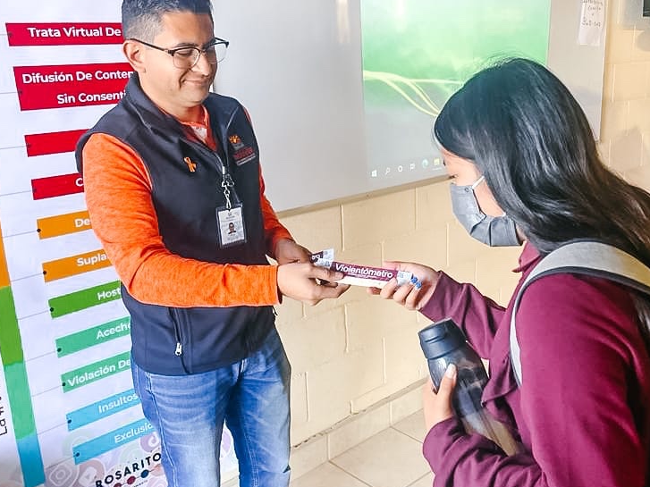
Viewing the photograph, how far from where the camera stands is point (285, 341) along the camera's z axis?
87.9 inches

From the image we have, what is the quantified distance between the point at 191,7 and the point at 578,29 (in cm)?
216

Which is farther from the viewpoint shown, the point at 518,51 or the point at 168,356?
the point at 518,51

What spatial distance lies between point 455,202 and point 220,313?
1.84ft

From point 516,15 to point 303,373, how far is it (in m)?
1.63

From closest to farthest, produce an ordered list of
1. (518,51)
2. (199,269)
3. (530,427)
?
(530,427)
(199,269)
(518,51)

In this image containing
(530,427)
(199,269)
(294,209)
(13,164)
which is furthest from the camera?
(294,209)

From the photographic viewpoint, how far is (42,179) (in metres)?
1.62

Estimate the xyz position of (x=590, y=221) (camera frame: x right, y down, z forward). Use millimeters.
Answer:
(358, -30, 894)

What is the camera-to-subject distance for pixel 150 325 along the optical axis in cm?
148

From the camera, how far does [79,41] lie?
1619 millimetres

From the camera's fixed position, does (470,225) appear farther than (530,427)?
Yes

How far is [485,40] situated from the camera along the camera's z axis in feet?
8.44

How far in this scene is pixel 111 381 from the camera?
1.82m

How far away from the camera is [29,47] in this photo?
1.55 metres

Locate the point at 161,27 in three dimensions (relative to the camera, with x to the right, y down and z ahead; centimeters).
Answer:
(-32, -42, 134)

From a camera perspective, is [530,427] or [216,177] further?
[216,177]

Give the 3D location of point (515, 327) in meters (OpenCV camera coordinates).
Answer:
(0.24, 0.11, 0.85)

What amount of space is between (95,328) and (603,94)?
2.58 m

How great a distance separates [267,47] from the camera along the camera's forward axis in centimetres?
195

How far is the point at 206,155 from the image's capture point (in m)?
1.43

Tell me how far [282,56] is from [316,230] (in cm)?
55

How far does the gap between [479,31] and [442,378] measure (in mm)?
1886
